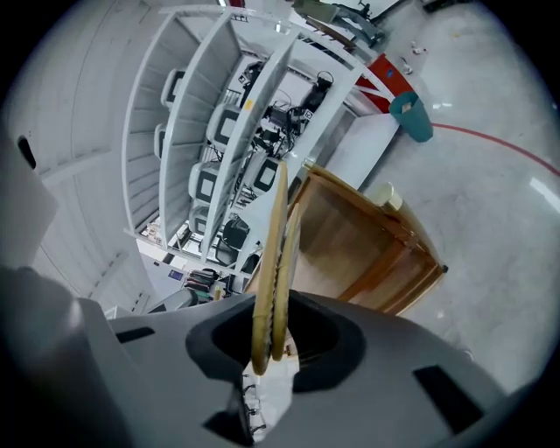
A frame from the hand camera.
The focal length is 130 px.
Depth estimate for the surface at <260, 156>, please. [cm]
The depth is 90.1 cm.
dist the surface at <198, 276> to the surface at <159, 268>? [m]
Best guess: 1.470 m.
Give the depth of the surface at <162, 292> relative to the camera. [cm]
It's roughly 294.9 cm from the lens.
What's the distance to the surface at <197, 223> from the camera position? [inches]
Maybe 46.7 in.
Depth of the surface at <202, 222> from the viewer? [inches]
Roughly 46.3 in.
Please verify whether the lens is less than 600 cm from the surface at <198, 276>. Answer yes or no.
Yes.
